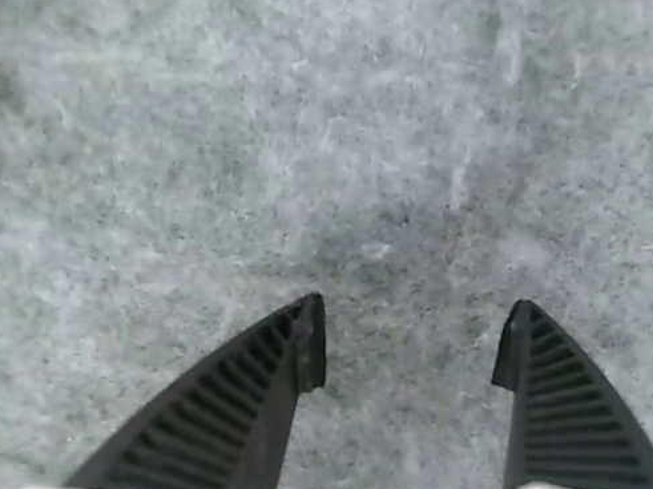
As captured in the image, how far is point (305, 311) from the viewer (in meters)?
0.120

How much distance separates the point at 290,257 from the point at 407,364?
0.038m

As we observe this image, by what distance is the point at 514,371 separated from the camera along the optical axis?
0.372ft

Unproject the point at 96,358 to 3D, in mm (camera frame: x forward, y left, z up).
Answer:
(135, 50, -25)

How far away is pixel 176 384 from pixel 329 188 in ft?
0.193

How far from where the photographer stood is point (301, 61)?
0.450 feet

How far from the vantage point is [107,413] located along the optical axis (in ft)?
0.447

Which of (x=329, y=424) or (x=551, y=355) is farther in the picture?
(x=329, y=424)

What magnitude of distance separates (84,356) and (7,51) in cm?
6.7

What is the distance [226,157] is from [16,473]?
81 mm

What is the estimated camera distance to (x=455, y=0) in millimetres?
141

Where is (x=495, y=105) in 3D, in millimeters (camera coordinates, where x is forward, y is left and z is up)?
(144, -41, 34)

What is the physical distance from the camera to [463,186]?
0.475 feet

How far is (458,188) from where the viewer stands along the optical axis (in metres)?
0.145

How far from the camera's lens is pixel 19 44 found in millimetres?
128

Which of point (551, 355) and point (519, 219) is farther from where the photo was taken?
point (519, 219)

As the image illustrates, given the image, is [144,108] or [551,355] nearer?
[551,355]

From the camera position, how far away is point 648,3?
5.82 inches

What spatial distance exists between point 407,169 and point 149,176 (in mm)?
59

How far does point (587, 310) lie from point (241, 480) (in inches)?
4.04

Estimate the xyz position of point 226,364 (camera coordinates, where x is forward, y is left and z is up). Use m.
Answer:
(0.105, 0.017, -0.020)
